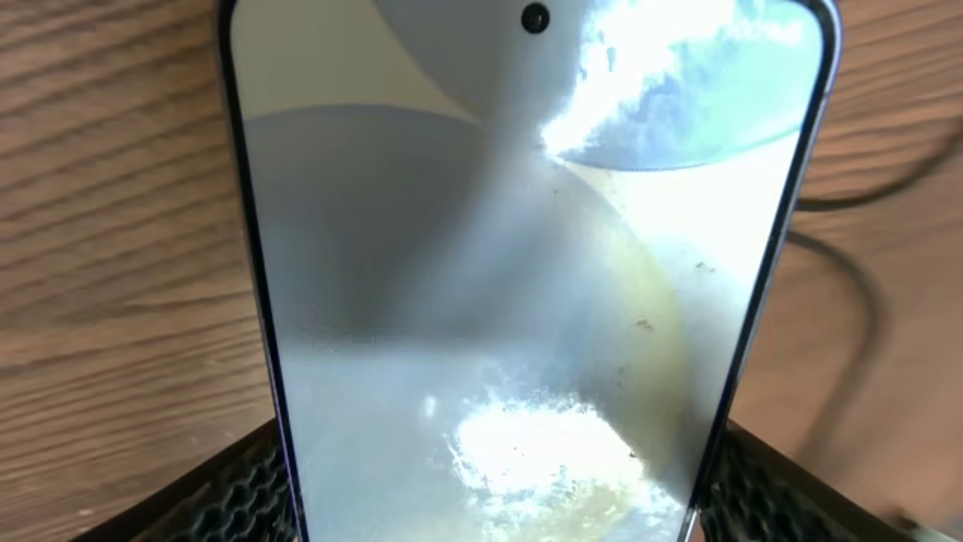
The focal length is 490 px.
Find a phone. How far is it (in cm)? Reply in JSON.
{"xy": [519, 160], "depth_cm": 6.6}
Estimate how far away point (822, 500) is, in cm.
6.2
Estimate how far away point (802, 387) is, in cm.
28.4
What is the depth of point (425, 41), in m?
0.06
